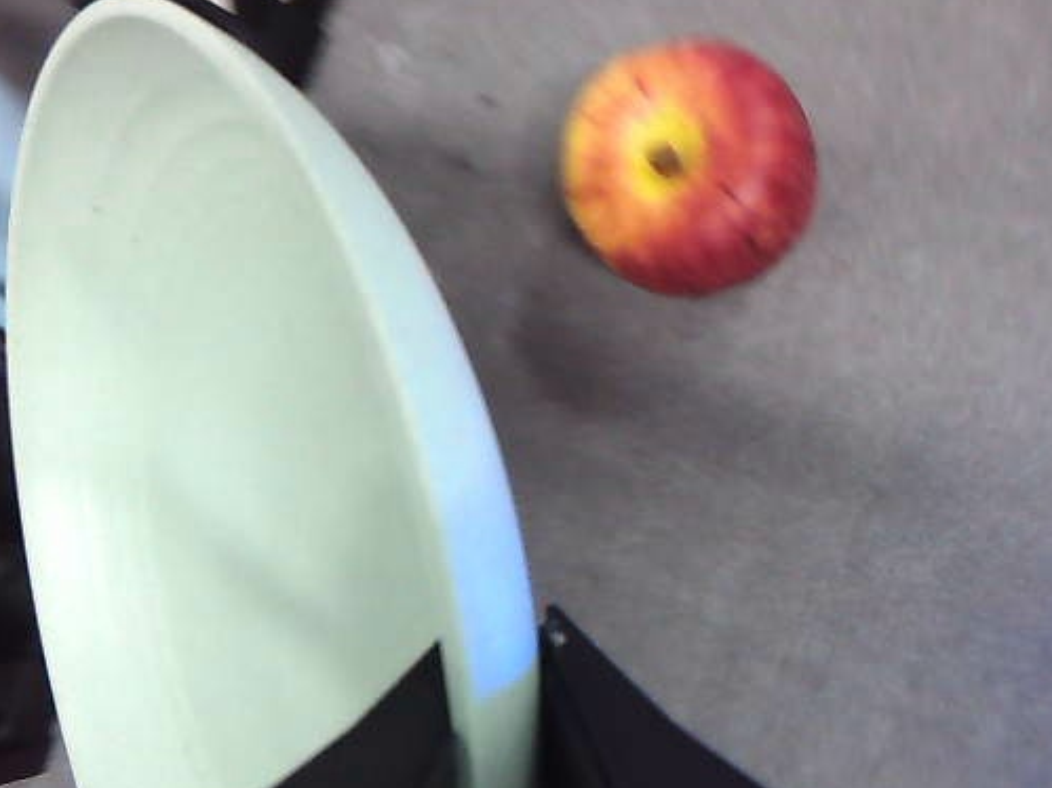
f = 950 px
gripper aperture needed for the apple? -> 0.070 meters
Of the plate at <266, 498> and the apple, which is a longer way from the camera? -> the apple
